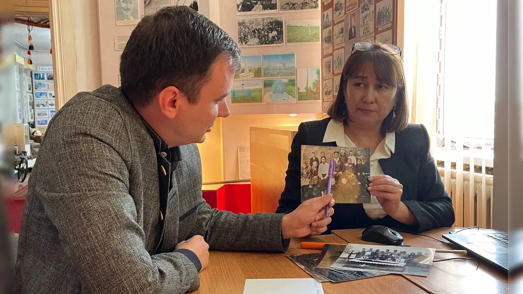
distance between the purple pen at <329, 183> and the sunglasses on head at <373, 46>: 0.42 metres.
nearest to cam (the old family photograph at <378, 258>|the purple pen): The old family photograph.
depth to the spot at pixel <156, 193>: 1.27 metres.
the sunglasses on head depth value: 1.72 metres.
depth reading for the spot at pixel <414, 74>: 2.43 metres.
